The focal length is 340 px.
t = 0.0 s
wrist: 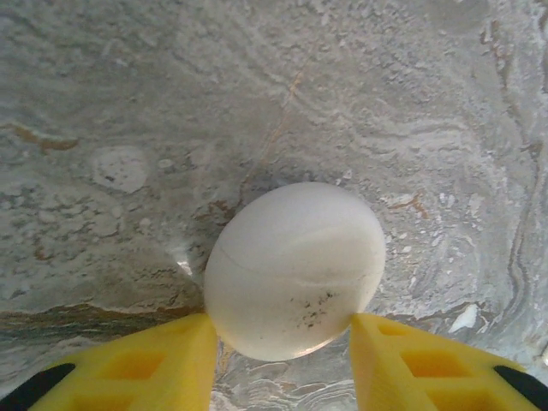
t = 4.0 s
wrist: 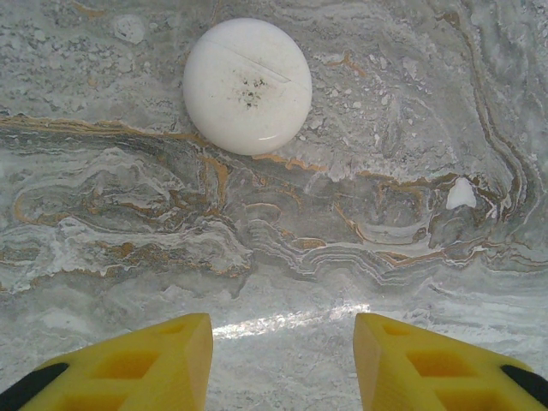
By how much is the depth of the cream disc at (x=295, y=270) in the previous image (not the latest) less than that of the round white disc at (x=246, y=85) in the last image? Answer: 4.6 cm.
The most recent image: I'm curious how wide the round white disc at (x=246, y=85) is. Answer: 4.8 cm.
